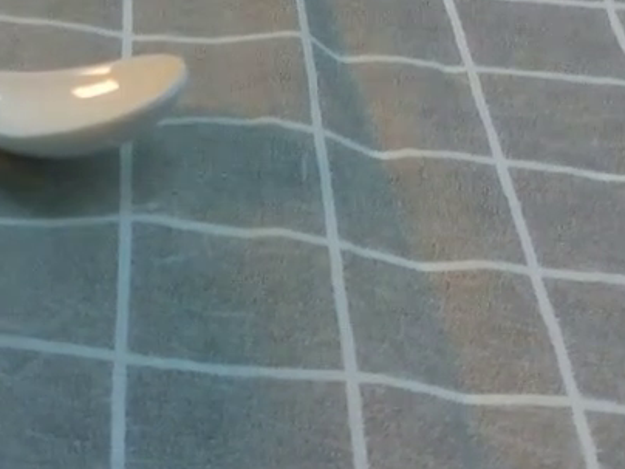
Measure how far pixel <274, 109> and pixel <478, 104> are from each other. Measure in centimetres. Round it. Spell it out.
six centimetres
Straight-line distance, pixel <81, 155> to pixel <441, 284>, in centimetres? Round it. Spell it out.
nine centimetres
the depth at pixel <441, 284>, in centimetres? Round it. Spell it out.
thirty-three centimetres
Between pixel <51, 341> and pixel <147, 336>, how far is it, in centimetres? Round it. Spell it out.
two centimetres
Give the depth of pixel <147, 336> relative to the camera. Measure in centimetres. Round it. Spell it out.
twenty-nine centimetres
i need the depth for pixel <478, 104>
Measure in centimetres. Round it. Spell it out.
thirty-eight centimetres
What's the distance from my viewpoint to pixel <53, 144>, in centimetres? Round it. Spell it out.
thirty-one centimetres
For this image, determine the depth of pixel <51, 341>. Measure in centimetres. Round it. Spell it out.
twenty-nine centimetres
